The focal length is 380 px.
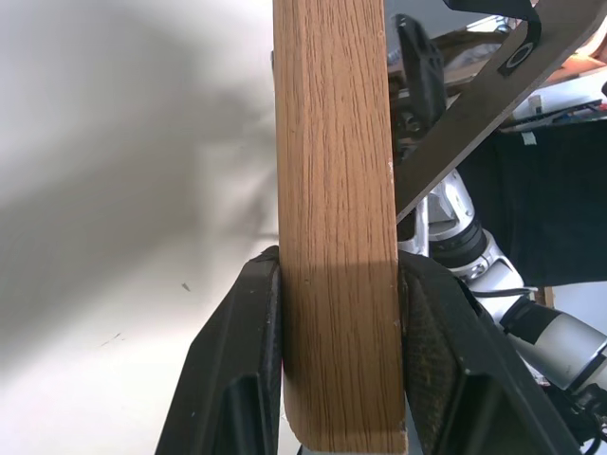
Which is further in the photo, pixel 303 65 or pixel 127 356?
pixel 127 356

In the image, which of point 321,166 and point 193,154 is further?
point 193,154

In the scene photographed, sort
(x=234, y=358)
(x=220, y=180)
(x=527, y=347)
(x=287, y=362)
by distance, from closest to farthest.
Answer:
(x=234, y=358) < (x=287, y=362) < (x=220, y=180) < (x=527, y=347)

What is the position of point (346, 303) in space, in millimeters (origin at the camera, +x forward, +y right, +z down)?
(79, 9, 16)

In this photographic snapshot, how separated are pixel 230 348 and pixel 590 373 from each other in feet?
1.17

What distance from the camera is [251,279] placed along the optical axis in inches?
3.15

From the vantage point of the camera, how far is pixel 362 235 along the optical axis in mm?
81

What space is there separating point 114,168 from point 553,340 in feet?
1.17

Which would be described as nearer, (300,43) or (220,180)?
(300,43)

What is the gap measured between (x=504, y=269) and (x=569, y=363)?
0.09m

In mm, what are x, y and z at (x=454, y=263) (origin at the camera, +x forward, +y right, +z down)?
(336, 136, 31)

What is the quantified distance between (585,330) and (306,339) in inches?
13.69

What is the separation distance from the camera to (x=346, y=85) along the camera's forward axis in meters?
0.09

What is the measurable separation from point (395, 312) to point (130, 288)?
13.3cm

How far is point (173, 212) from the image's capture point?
194 millimetres

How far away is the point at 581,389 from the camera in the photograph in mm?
301

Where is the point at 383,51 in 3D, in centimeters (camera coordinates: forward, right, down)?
(8.8, 1.9, -4.2)

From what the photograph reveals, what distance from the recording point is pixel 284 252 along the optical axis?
85mm

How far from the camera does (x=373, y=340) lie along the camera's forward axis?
0.08m

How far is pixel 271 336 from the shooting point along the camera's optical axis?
68 millimetres

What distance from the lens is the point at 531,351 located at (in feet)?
1.07

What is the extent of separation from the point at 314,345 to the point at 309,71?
0.06 m

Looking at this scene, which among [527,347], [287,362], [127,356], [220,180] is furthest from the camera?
[527,347]
